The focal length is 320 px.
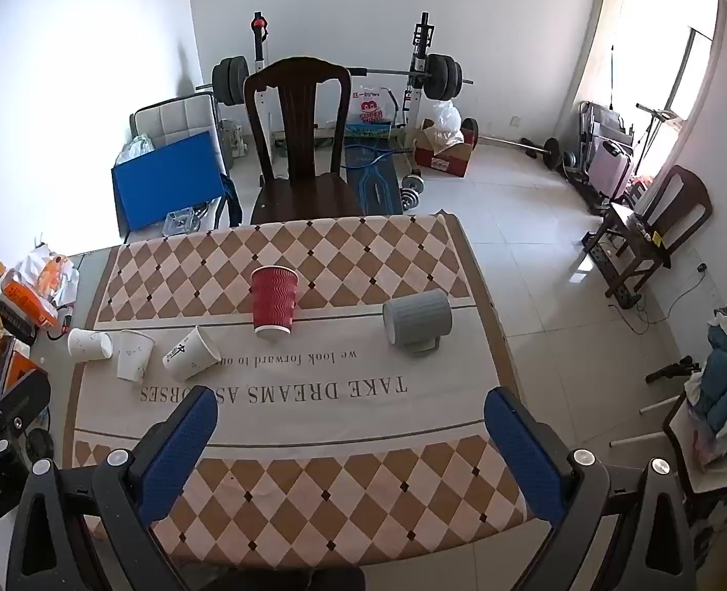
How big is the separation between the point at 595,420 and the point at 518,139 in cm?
246.4

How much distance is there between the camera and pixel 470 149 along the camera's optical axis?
1943 mm

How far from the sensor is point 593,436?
1131mm

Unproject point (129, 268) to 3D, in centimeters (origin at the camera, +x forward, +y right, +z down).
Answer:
(62.8, -57.3, -6.7)

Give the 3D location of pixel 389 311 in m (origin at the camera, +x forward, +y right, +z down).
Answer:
(0.528, 0.043, 0.026)

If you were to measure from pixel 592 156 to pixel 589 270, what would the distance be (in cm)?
128.4

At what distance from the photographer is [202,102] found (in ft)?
3.37

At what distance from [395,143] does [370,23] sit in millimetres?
916

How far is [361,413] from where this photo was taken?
499mm

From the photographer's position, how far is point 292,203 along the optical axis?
1272 mm

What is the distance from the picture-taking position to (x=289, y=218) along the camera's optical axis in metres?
1.20

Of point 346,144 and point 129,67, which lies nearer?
point 129,67

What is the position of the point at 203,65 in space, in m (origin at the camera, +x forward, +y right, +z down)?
(1.641, -1.136, -1.676)

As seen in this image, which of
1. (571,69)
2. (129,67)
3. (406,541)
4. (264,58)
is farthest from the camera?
(571,69)

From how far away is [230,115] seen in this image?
1.99 metres

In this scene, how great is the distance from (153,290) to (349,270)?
445 millimetres

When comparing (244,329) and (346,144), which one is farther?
(346,144)

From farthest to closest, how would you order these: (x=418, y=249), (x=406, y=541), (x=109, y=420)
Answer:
1. (x=418, y=249)
2. (x=109, y=420)
3. (x=406, y=541)

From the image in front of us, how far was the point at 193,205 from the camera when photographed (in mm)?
1158

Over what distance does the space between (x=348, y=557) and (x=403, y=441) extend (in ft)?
0.70

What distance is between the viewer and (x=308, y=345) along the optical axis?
0.56 metres

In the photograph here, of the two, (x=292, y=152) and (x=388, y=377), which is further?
(x=292, y=152)

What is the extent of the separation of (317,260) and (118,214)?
1.02m
